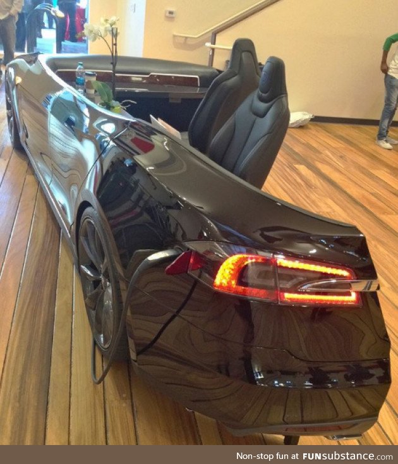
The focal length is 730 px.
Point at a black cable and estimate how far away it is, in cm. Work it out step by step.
Pixel: (124, 314)
Opposite edges: (92, 378), (167, 250)
Apparent size = sqrt((167 - 92)^2 + (378 - 250)^2) = 148 px
Actual size ≈ 57.7 cm
Depth = focal length * actual size / apparent size = 730 * 57.7 / 148 = 284.6 cm
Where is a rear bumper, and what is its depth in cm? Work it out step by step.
Pixel: (263, 384)
Opposite edges: (136, 359), (379, 408)
Apparent size = sqrt((379 - 136)^2 + (408 - 359)^2) = 248 px
Actual size ≈ 93.1 cm
Depth = focal length * actual size / apparent size = 730 * 93.1 / 248 = 274.0 cm
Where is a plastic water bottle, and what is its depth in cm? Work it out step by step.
Pixel: (80, 78)
Opposite edges: (79, 61), (81, 93)
Apparent size = sqrt((81 - 79)^2 + (93 - 61)^2) = 32 px
Actual size ≈ 19.3 cm
Depth = focal length * actual size / apparent size = 730 * 19.3 / 32 = 440.3 cm
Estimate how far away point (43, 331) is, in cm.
362.6
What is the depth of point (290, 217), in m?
2.662
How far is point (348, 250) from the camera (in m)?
2.624
